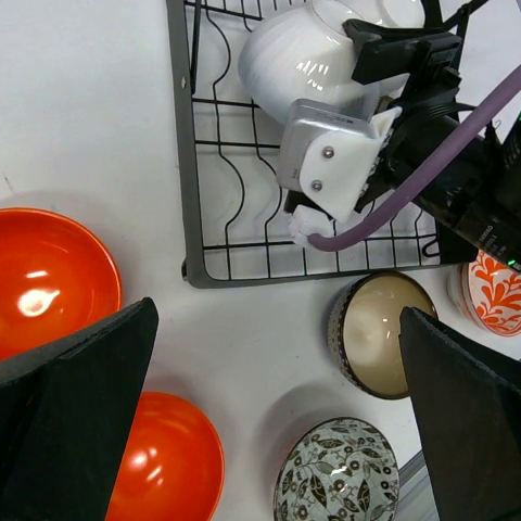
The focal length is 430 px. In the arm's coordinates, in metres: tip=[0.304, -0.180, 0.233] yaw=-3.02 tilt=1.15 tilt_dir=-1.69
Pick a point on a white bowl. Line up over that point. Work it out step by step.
White bowl: at (299, 54)
Spot straight below the gripper: (162, 334)
Error right in the image ≈ 0.054 m
Error up in the image ≈ 0.185 m
Image right, in the arm's axes = (cos(yaw), sin(yaw)) = (cos(-3.02), sin(-3.02)) = (-0.993, -0.121)
Image up, in the arm's axes = (-sin(yaw), cos(yaw)) = (0.121, -0.993)
Move = error right * image right + error up * image up = 0.054 * (-0.993, -0.121) + 0.185 * (0.121, -0.993) = (-0.031, -0.190) m
Target = tip + move = (0.304, -0.180) + (-0.031, -0.190) = (0.273, -0.370) m
Length of the move = sqrt((-0.031)^2 + (-0.190)^2) = 0.193 m
Lined up before the move (within 0.02 m)? 0.193 >= 0.02, so no
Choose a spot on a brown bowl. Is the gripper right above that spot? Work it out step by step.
Brown bowl: at (364, 319)
Spot straight below the gripper: (162, 334)
Error right in the image ≈ 0.191 m
Error up in the image ≈ 0.019 m
Image right, in the arm's axes = (cos(yaw), sin(yaw)) = (cos(-3.02), sin(-3.02)) = (-0.993, -0.121)
Image up, in the arm's axes = (-sin(yaw), cos(yaw)) = (0.121, -0.993)
Move = error right * image right + error up * image up = 0.191 * (-0.993, -0.121) + 0.019 * (0.121, -0.993) = (-0.187, -0.042) m
Target = tip + move = (0.304, -0.180) + (-0.187, -0.042) = (0.117, -0.222) m
Length of the move = sqrt((-0.187)^2 + (-0.042)^2) = 0.192 m
Lined up (within 0.02 m)? 0.192 >= 0.02, so no
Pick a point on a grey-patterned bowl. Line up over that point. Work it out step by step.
Grey-patterned bowl: at (340, 474)
Spot straight below the gripper: (162, 334)
Error right in the image ≈ 0.164 m
Error up in the image ≈ -0.123 m
Image right, in the arm's axes = (cos(yaw), sin(yaw)) = (cos(-3.02), sin(-3.02)) = (-0.993, -0.121)
Image up, in the arm's axes = (-sin(yaw), cos(yaw)) = (0.121, -0.993)
Move = error right * image right + error up * image up = 0.164 * (-0.993, -0.121) + (-0.123) * (0.121, -0.993) = (-0.178, 0.102) m
Target = tip + move = (0.304, -0.180) + (-0.178, 0.102) = (0.126, -0.078) m
Length of the move = sqrt((-0.178)^2 + 0.102^2) = 0.205 m
Lined up before the move (within 0.02 m)? 0.205 >= 0.02, so no
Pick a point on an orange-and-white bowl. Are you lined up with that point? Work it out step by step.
Orange-and-white bowl: at (498, 297)
Spot straight below the gripper: (162, 334)
Error right in the image ≈ 0.377 m
Error up in the image ≈ 0.052 m
Image right, in the arm's axes = (cos(yaw), sin(yaw)) = (cos(-3.02), sin(-3.02)) = (-0.993, -0.121)
Image up, in the arm's axes = (-sin(yaw), cos(yaw)) = (0.121, -0.993)
Move = error right * image right + error up * image up = 0.377 * (-0.993, -0.121) + 0.052 * (0.121, -0.993) = (-0.368, -0.097) m
Target = tip + move = (0.304, -0.180) + (-0.368, -0.097) = (-0.064, -0.277) m
Length of the move = sqrt((-0.368)^2 + (-0.097)^2) = 0.381 m
Lined up (within 0.02 m)? 0.381 >= 0.02, so no
